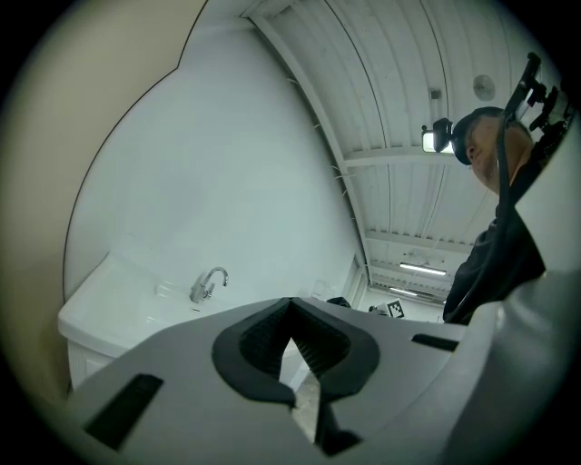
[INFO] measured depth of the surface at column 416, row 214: 189.5cm
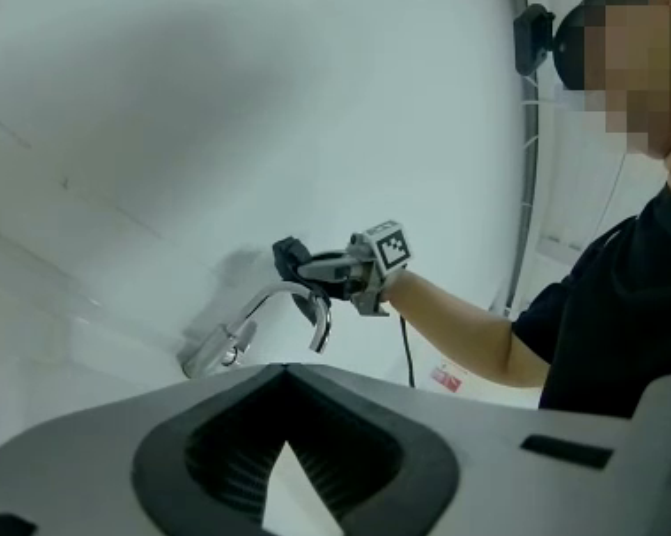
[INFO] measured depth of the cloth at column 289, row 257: 44.3cm
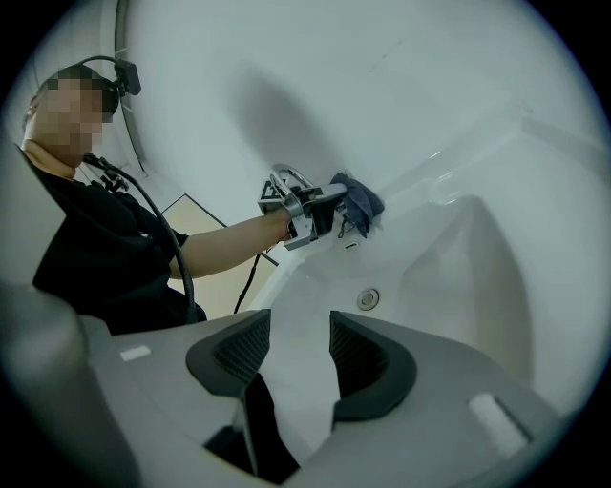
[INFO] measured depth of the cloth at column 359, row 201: 29.0cm
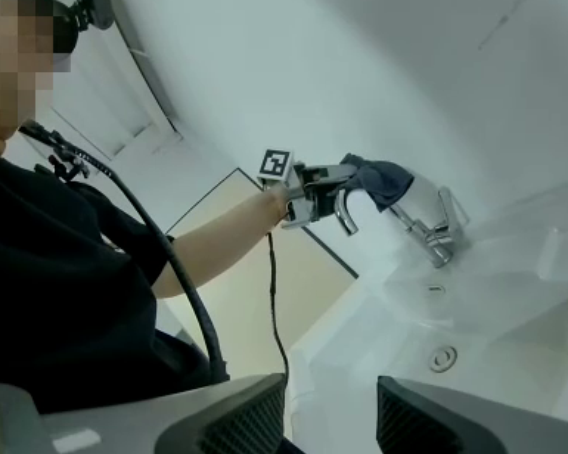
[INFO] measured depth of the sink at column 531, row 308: 17.2cm
